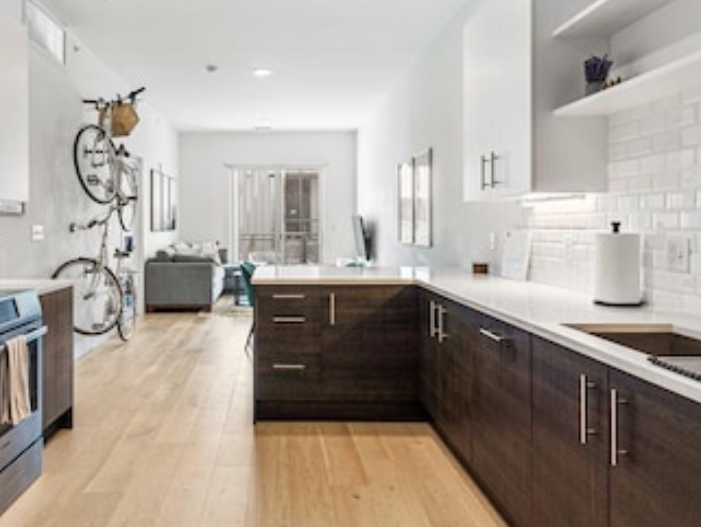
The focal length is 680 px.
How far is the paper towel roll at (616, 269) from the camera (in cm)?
253.7
